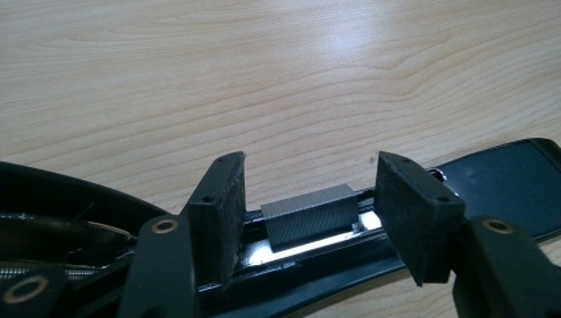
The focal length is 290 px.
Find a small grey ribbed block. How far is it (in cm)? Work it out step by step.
Pixel: (311, 216)
Endpoints: (306, 194), (318, 238)
Size in the image = sqrt((318 - 306)**2 + (238 - 194)**2) = 46 px
Real size ~ 1.8 cm
Distance = focal length * real size / size in the image = 290 * 1.8 / 46 = 11.3 cm
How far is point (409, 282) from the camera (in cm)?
13.2
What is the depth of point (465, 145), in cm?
17.1
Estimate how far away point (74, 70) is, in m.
0.20
